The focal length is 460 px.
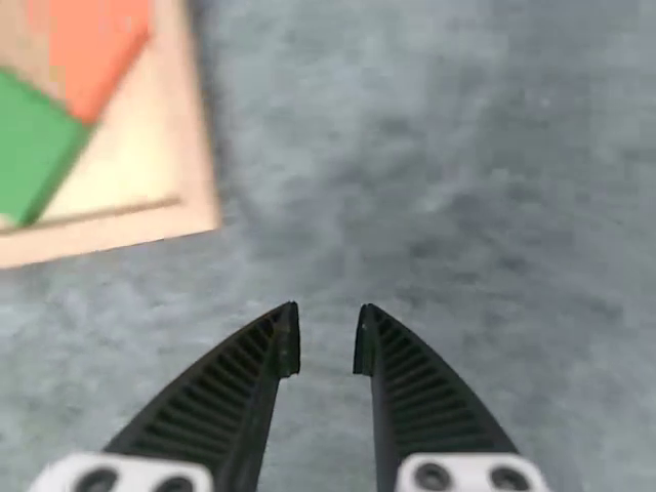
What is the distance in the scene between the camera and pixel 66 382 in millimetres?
157

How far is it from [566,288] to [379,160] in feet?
0.257

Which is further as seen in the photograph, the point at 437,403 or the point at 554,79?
the point at 554,79

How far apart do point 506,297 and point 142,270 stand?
4.86 inches

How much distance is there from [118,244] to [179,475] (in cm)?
9.5

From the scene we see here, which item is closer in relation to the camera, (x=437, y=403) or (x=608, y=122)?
(x=437, y=403)

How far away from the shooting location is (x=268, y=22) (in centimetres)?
14.5

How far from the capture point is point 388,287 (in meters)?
0.157

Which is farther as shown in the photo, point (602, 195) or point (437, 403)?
point (602, 195)

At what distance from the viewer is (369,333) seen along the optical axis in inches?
4.62

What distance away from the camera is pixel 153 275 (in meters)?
0.154

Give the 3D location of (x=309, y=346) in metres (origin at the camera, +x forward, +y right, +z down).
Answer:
(0.159, -0.010, 0.035)

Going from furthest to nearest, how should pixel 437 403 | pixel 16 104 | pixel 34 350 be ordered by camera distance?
pixel 34 350 → pixel 16 104 → pixel 437 403

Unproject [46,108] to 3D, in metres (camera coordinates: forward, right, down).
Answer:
(0.135, -0.085, -0.040)

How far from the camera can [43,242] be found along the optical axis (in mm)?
148

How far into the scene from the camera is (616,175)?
15.6cm

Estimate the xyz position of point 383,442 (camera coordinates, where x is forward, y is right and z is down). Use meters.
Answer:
(0.085, 0.009, 0.036)

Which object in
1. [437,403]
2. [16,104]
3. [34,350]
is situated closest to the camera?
[437,403]

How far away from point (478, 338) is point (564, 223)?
4.9 centimetres

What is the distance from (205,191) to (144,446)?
0.082 m

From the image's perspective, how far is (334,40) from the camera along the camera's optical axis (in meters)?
0.146

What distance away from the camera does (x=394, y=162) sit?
0.152 m

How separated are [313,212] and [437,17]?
7.3 cm
